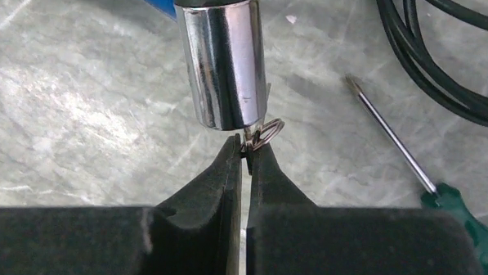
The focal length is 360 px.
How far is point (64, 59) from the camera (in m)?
0.201
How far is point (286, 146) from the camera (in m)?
0.195
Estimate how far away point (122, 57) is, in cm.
19.7
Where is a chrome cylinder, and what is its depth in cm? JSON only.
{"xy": [222, 28], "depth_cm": 9.9}
